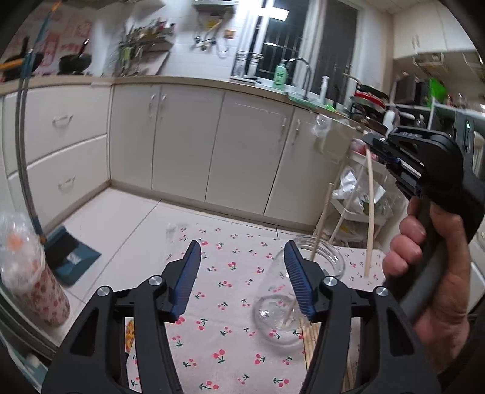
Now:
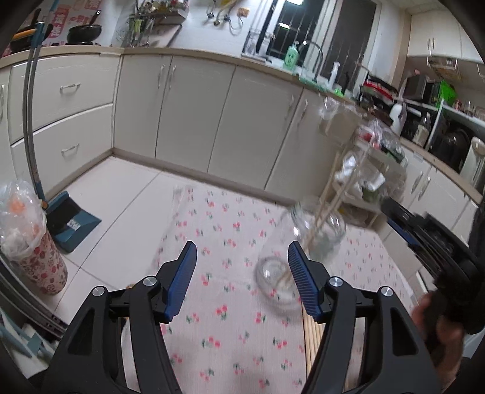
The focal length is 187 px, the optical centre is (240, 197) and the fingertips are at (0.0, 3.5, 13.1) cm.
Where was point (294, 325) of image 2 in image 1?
[296, 363]
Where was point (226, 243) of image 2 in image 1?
[222, 284]
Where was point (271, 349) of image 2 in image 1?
[272, 389]
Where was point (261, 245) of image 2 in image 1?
[258, 283]
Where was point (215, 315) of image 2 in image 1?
[212, 359]
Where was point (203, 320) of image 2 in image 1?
[200, 364]
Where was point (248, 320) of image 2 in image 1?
[247, 362]
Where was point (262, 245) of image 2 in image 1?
[259, 283]
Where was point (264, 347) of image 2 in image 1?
[265, 387]
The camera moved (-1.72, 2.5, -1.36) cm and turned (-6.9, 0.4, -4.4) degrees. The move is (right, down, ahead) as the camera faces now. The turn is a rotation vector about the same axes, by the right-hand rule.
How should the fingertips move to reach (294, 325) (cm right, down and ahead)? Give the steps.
Match in image 1: (296, 363)
Lens distortion: too large to triangulate
Estimated depth ≈ 19.8 cm
Right of the camera ≈ 7.1 cm
Down from the camera ≈ 17.1 cm
Offset = (right, down, depth) - fingertips = (7.1, 17.1, 19.8) - (0.0, 3.5, 13.1) = (7.1, 13.6, 6.7) cm
Would the fingertips close on that exact spot? no
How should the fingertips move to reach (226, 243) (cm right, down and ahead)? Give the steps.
Match in image 1: (222, 284)
Lens distortion: too large to triangulate
Estimated depth ≈ 29.0 cm
Right of the camera ≈ -2.2 cm
Down from the camera ≈ 7.3 cm
Offset = (right, down, depth) - fingertips = (-2.2, 7.3, 29.0) - (0.0, 3.5, 13.1) = (-2.2, 3.8, 15.9) cm
Would the fingertips close on that exact spot? no
